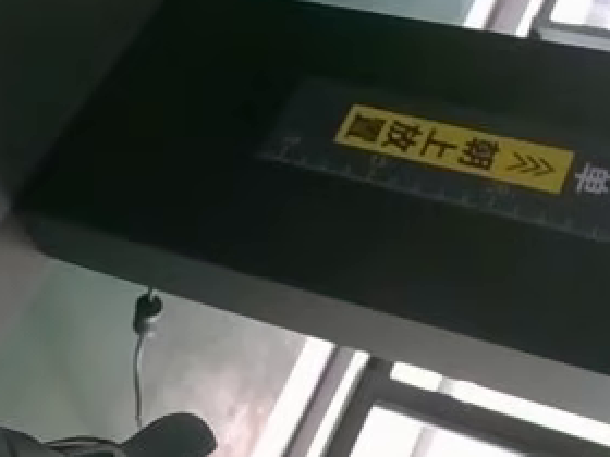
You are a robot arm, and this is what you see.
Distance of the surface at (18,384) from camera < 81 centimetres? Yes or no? Yes.
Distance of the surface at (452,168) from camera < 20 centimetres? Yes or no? No.
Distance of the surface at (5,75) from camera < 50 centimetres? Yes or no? Yes.
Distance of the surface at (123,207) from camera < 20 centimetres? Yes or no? No.
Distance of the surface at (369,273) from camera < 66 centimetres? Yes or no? Yes.
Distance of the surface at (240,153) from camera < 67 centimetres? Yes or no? Yes.
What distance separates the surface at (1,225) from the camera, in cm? 35.4
